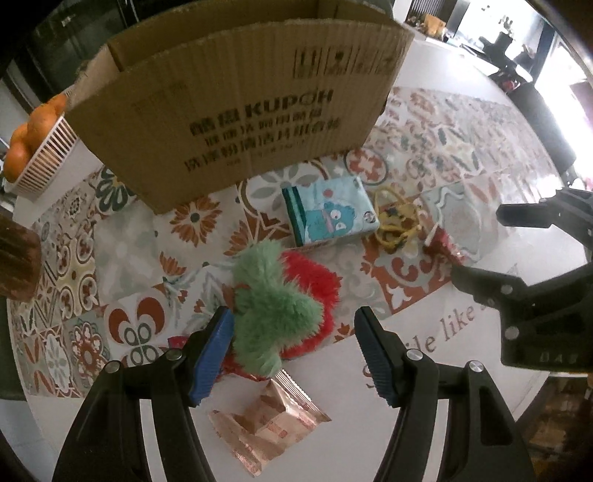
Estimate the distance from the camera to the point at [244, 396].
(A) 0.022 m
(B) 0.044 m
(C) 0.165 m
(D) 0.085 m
(C) 0.165 m
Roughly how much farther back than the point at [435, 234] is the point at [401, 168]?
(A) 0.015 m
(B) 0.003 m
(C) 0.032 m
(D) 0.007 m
(C) 0.032 m
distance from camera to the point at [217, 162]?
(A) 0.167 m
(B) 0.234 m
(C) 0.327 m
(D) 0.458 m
(A) 0.167 m
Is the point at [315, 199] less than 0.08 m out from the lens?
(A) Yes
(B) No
(B) No
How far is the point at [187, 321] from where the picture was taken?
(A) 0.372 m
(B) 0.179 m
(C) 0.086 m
(B) 0.179 m
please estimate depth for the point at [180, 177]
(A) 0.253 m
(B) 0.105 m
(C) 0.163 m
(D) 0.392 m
(C) 0.163 m
